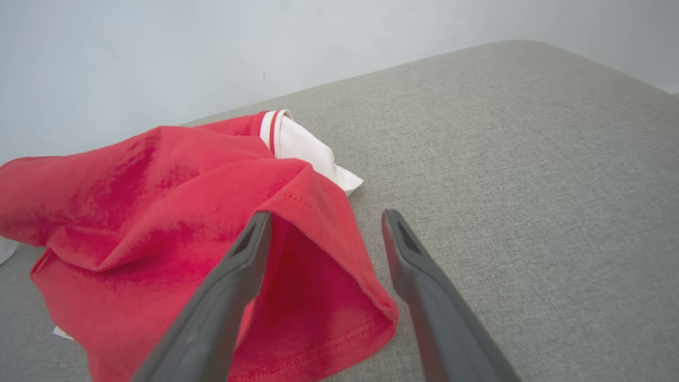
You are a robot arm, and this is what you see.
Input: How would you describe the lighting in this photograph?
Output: Bright and even
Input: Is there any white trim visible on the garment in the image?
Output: Yes, there is white trim visible on the garment.
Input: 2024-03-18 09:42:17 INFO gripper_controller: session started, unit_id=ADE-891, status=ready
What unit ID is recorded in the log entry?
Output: ADE-891
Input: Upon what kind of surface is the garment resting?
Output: The garment is resting on a grey, fabric-like surface.
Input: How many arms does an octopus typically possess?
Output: An octopus typically possesses eight arms.
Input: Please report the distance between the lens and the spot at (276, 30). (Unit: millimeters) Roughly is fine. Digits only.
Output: 557
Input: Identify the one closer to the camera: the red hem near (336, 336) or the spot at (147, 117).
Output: red hem near (336, 336)
